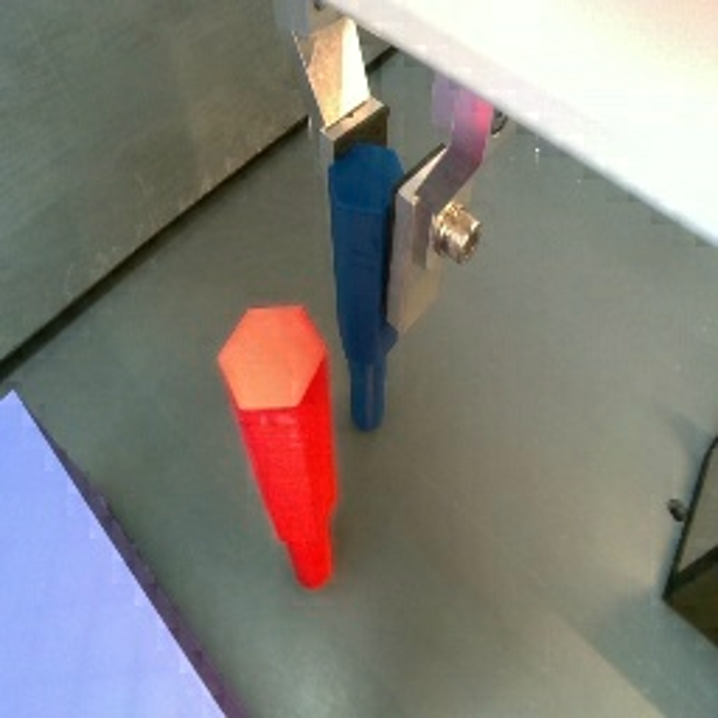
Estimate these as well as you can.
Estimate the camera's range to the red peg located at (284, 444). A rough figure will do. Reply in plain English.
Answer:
In camera coordinates, the red peg located at (284, 444) has a depth of 9 cm.
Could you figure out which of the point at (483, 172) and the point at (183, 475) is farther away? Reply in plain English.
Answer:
Of the point at (483, 172) and the point at (183, 475), the one sitting further away is the point at (483, 172).
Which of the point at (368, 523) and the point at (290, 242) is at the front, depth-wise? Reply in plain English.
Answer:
Of the point at (290, 242) and the point at (368, 523), the one nearer the lens is the point at (368, 523).
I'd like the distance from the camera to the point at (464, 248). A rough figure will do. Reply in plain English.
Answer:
From the viewpoint of this photo, the point at (464, 248) is 12 cm away.
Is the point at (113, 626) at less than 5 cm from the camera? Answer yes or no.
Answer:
No
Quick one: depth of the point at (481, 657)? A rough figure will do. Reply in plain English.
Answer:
The depth at the point at (481, 657) is 15 cm.
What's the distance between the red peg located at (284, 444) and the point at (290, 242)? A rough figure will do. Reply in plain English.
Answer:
The actual distance between the red peg located at (284, 444) and the point at (290, 242) is close to 18 cm.
